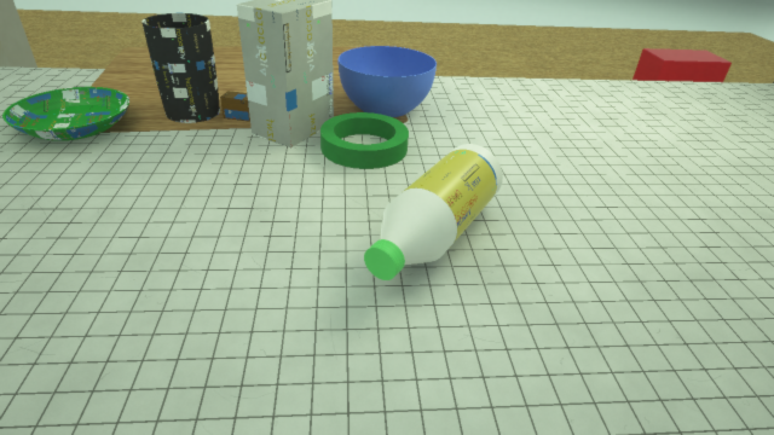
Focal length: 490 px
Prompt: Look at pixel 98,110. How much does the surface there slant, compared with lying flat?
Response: roughly 2°

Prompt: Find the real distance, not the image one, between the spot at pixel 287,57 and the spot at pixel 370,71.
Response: roughly 0.228 metres

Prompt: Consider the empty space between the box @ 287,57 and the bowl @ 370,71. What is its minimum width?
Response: roughly 0.027 metres

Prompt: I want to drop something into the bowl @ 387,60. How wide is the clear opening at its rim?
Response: roughly 0.134 metres

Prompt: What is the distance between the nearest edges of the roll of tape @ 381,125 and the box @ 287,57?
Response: roughly 0.017 metres

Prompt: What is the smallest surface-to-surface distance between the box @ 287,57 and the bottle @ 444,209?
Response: roughly 0.194 metres

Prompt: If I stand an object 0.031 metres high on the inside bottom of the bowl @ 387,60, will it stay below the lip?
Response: yes

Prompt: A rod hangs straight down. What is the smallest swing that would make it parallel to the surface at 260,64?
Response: roughly 0°

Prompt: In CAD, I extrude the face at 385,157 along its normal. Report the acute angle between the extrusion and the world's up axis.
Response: roughly 90°

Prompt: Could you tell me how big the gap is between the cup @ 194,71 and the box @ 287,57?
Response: roughly 0.073 metres

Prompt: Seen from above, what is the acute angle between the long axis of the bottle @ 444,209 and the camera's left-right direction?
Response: roughly 58°

